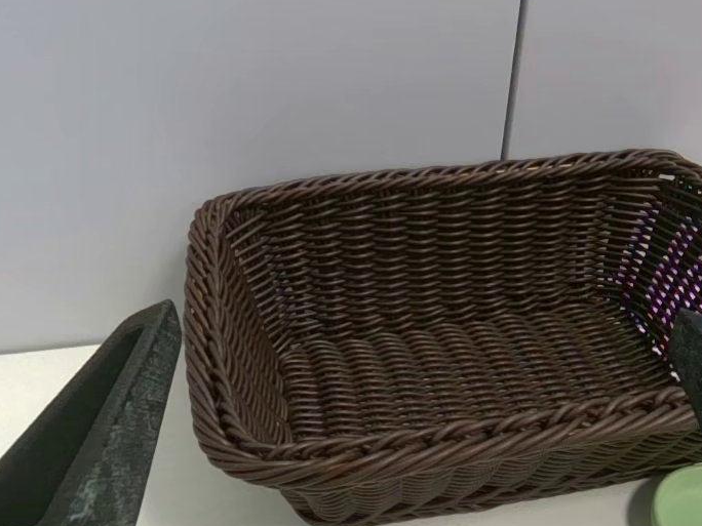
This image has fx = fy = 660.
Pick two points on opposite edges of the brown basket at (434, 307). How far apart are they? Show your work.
Actual span ≈ 18.9 cm
Edges: (510, 161), (556, 494)
Span in the image = √((556 - 510)² + (494 - 161)²) = 336 px
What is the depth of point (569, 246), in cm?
41.9
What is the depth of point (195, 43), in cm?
32.5
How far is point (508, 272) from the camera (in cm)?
42.1
